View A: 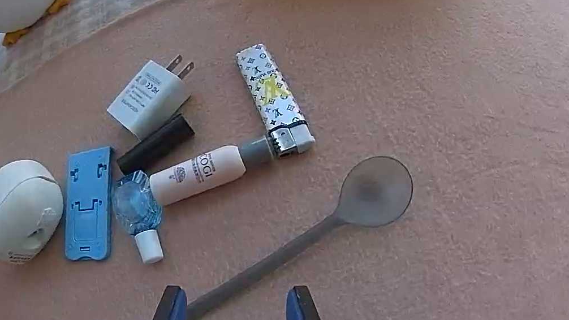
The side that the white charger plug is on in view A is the left.
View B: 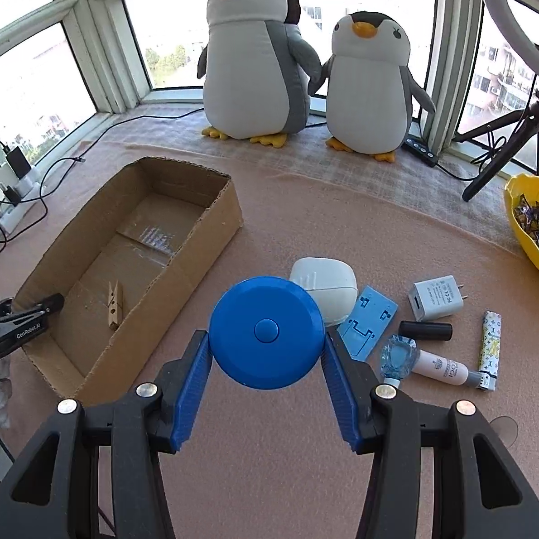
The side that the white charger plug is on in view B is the right.
